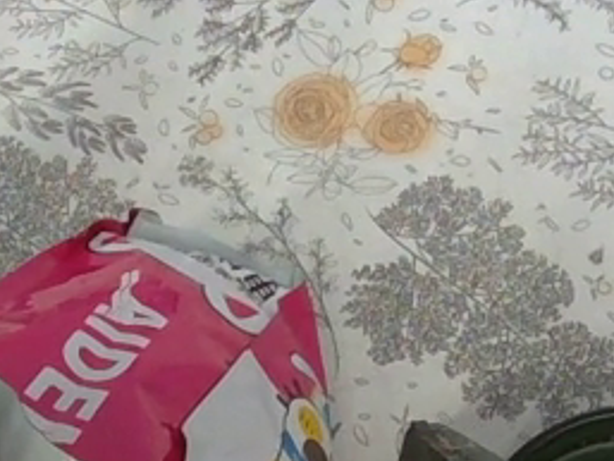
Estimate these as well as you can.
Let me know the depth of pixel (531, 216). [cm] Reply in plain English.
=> Maybe 47.1 cm.
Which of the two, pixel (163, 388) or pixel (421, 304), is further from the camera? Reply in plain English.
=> Pixel (421, 304) is deeper.
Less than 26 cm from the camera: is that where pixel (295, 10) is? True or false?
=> false
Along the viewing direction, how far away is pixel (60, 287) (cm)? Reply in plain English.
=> Around 30.5 cm.
